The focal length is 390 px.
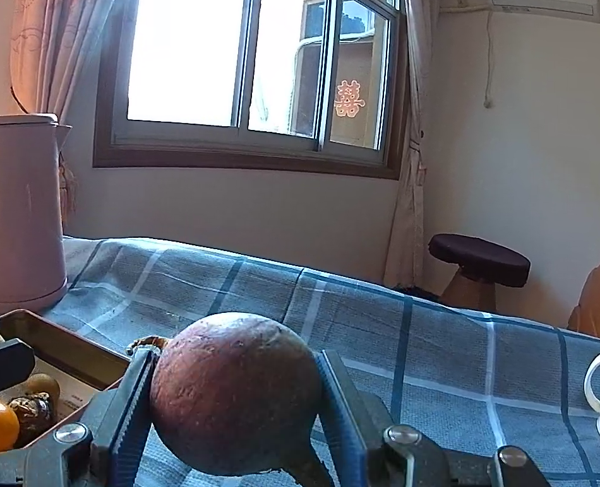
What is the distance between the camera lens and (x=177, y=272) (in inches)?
17.63

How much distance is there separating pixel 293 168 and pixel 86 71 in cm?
97.3

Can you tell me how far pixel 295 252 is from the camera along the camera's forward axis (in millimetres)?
1856

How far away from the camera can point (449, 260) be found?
76.82 inches

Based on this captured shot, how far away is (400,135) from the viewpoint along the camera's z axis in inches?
91.37

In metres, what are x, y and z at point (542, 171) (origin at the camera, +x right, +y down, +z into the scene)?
(1.498, -0.438, 2.009)

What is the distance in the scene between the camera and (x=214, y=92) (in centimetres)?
142.8

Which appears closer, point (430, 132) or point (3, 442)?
point (3, 442)

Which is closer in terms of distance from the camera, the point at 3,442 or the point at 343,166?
the point at 3,442

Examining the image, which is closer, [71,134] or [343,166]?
[71,134]

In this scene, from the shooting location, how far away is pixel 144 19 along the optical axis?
1107 millimetres

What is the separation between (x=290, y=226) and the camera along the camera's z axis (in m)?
1.783

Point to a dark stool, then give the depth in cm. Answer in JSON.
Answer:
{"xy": [477, 258], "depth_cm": 185.3}

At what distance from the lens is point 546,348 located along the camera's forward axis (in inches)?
14.67

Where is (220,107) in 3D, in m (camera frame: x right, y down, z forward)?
(-0.306, -0.550, 1.469)

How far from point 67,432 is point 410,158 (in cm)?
246.9

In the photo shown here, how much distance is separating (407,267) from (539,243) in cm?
89.7

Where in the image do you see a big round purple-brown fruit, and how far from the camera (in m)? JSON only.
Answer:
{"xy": [235, 393], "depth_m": 0.084}

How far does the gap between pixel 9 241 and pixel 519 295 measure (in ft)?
8.265
